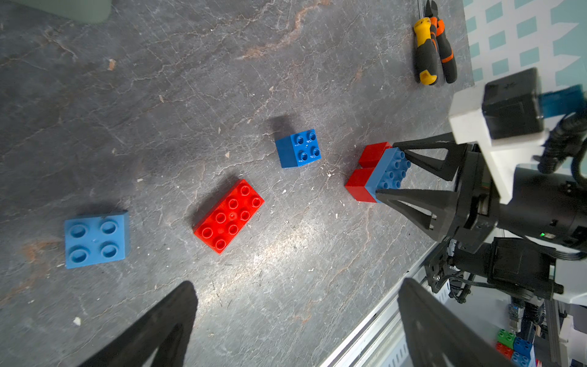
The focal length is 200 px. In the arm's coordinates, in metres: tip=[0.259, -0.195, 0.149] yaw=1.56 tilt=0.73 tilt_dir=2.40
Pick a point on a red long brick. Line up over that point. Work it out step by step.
Red long brick: at (229, 216)
Where the gripper would land: (232, 239)
Offset right in the picture ≈ -0.002 m
Offset up in the picture ≈ 0.022 m
Picture right, in the arm's axes = (cos(yaw), sin(yaw)) = (cos(1.56), sin(1.56)) = (0.011, 1.000)
Picture up, in the arm's axes = (-sin(yaw), cos(yaw)) = (-1.000, 0.011)
Move = offset right × picture right + offset up × picture up = -0.002 × (0.011, 1.000) + 0.022 × (-1.000, 0.011) = (-0.022, -0.002) m
Goal = tip + move = (0.259, -0.195) + (-0.022, -0.002) = (0.237, -0.197) m
Distance to move = √((-0.022)² + (-0.002)²) = 0.022 m
Lined up before moving (within 0.02 m)? 0.022 ≥ 0.02, so no
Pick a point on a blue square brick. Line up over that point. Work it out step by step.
Blue square brick: at (299, 148)
Where the gripper would land: (232, 239)
Offset right in the picture ≈ 0.063 m
Offset up in the picture ≈ 0.087 m
Picture right, in the arm's axes = (cos(yaw), sin(yaw)) = (cos(1.56), sin(1.56)) = (0.011, 1.000)
Picture up, in the arm's axes = (-sin(yaw), cos(yaw)) = (-1.000, 0.011)
Move = offset right × picture right + offset up × picture up = 0.063 × (0.011, 1.000) + 0.087 × (-1.000, 0.011) = (-0.086, 0.064) m
Goal = tip + move = (0.259, -0.195) + (-0.086, 0.064) = (0.173, -0.131) m
Distance to move = √((-0.086)² + 0.064²) = 0.107 m
Lined up before moving (within 0.02 m)? 0.107 ≥ 0.02, so no
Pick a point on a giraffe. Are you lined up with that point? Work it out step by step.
Giraffe: at (359, 186)
Where the gripper would land: (232, 239)
Offset right in the picture ≈ 0.163 m
Offset up in the picture ≈ 0.049 m
Picture right, in the arm's axes = (cos(yaw), sin(yaw)) = (cos(1.56), sin(1.56)) = (0.011, 1.000)
Picture up, in the arm's axes = (-sin(yaw), cos(yaw)) = (-1.000, 0.011)
Move = offset right × picture right + offset up × picture up = 0.163 × (0.011, 1.000) + 0.049 × (-1.000, 0.011) = (-0.047, 0.164) m
Goal = tip + move = (0.259, -0.195) + (-0.047, 0.164) = (0.212, -0.031) m
Distance to move = √((-0.047)² + 0.164²) = 0.171 m
Lined up (within 0.02 m)? 0.171 ≥ 0.02, so no
